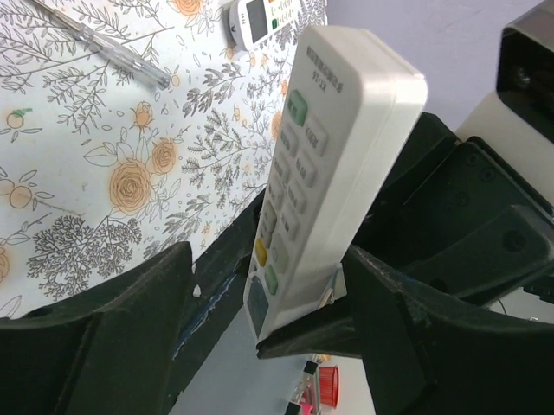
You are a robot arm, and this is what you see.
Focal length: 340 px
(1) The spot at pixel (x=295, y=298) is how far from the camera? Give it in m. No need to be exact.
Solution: Approximately 0.13 meters.
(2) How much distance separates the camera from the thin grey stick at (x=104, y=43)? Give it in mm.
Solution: Approximately 216 millimeters.
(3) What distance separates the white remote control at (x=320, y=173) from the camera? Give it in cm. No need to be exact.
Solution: Approximately 9 centimeters.
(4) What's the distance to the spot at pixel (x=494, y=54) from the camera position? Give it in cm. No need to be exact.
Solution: Approximately 55 centimeters.
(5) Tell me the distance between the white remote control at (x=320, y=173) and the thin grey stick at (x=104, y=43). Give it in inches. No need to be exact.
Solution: Approximately 8 inches.
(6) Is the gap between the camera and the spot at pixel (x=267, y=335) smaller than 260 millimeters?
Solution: Yes.
